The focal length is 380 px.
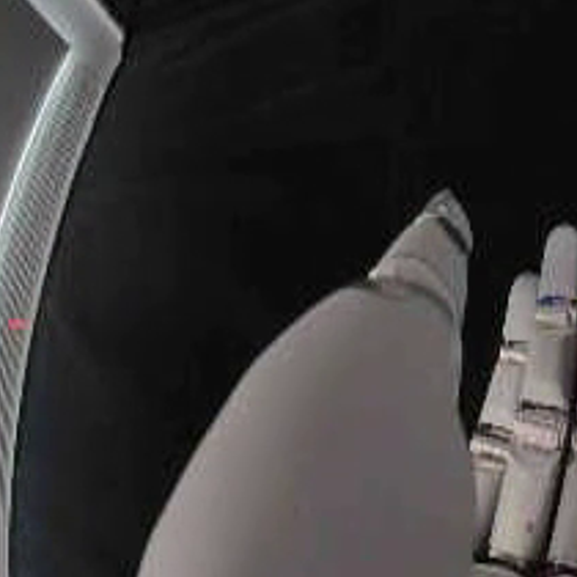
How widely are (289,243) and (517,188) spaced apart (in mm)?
438

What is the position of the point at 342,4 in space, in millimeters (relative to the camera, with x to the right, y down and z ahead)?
(110, -644, 964)

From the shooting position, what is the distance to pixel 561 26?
0.606m

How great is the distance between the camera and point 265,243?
79.3 cm

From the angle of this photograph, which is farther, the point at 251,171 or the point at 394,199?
the point at 251,171

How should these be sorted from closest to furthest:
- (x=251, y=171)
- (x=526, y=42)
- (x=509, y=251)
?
(x=509, y=251) → (x=526, y=42) → (x=251, y=171)

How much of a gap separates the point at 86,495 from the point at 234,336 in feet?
1.772

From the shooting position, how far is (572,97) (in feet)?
1.744

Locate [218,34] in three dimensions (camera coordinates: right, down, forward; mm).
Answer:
(-272, -682, 1210)

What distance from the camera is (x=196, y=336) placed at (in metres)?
0.810

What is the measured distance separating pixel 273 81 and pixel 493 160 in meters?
0.611

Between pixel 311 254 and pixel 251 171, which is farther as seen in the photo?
pixel 251 171

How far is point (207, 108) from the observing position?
1.069m

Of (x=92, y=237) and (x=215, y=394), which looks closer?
(x=215, y=394)

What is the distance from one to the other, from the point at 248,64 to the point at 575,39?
84.7cm

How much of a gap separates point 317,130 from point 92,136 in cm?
108.6

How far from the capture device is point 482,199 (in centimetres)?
57.8

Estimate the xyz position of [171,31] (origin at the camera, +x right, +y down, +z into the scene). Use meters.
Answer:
(-0.507, -0.807, 1.404)

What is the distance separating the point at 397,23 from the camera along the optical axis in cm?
83.5

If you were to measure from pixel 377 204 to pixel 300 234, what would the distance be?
160mm

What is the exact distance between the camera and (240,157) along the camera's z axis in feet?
3.020

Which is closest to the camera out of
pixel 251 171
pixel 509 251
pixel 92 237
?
pixel 509 251

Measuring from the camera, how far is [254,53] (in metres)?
1.063
